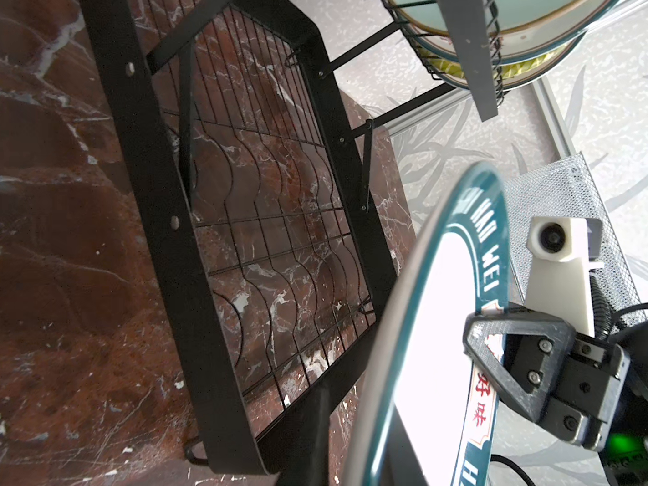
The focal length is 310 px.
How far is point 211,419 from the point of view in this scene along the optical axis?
200 millimetres

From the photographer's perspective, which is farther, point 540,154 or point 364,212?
point 540,154

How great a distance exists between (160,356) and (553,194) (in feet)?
2.213

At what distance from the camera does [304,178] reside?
432 millimetres

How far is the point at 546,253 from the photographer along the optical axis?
218mm

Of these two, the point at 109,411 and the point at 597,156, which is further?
the point at 597,156

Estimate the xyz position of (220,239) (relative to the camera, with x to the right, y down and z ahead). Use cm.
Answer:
(-9.4, -0.4, 29.5)

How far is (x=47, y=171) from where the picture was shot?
0.209 meters

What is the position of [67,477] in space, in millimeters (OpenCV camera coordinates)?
(-134, 116, 181)

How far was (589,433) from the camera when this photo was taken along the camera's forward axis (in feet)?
0.590

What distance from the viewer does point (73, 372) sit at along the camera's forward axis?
0.636ft

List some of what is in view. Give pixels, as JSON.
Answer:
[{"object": "plate", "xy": [432, 340]}]

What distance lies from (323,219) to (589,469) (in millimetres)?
749

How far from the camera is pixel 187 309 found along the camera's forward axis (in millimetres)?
203

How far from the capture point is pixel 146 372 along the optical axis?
221mm

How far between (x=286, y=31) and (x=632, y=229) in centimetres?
74.1

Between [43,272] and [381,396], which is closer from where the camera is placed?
[381,396]

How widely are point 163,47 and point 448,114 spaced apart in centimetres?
75.8
